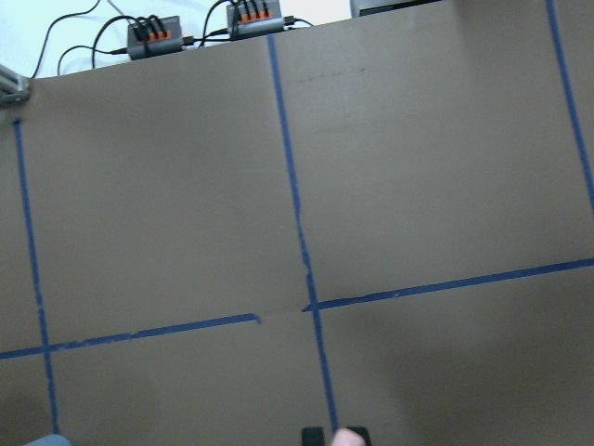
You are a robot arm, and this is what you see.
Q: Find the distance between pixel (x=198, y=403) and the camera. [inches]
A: 23.5
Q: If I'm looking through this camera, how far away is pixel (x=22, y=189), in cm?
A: 63.8
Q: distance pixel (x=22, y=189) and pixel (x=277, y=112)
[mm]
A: 397
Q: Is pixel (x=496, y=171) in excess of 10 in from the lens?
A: Yes
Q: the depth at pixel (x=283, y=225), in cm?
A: 60.7
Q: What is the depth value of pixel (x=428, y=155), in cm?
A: 60.0
